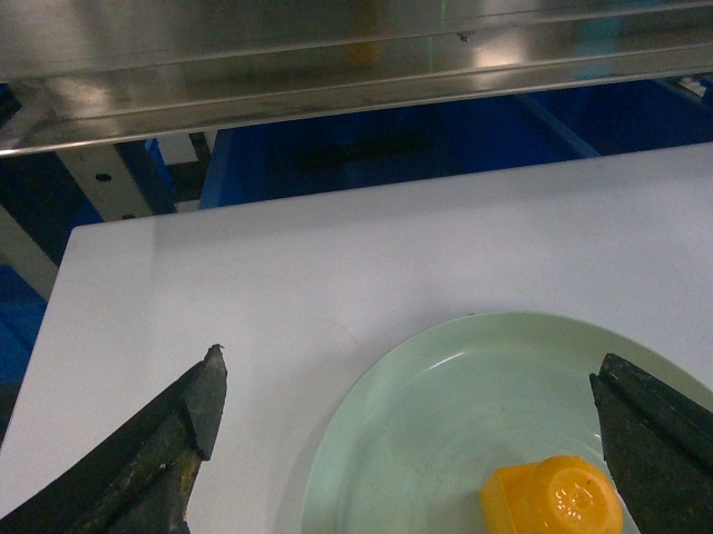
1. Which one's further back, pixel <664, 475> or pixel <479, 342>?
pixel <479, 342>
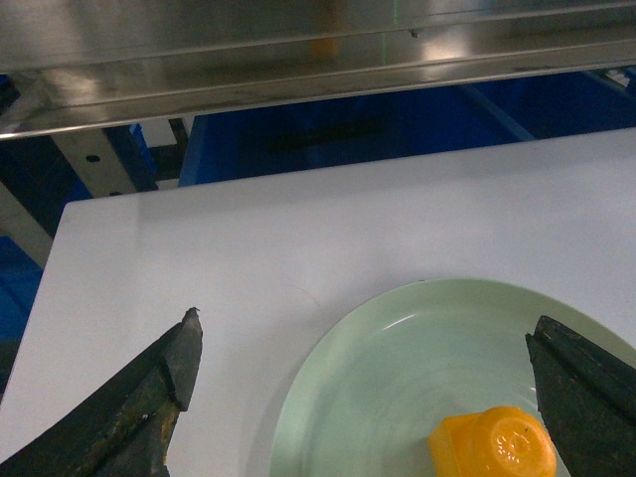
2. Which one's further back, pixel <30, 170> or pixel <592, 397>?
pixel <30, 170>
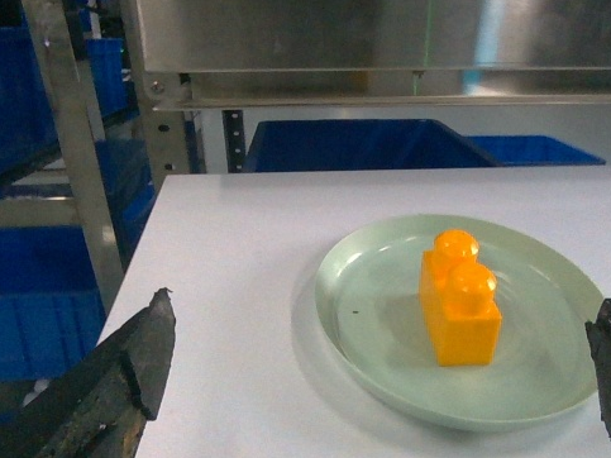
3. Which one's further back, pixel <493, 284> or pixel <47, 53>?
pixel <47, 53>
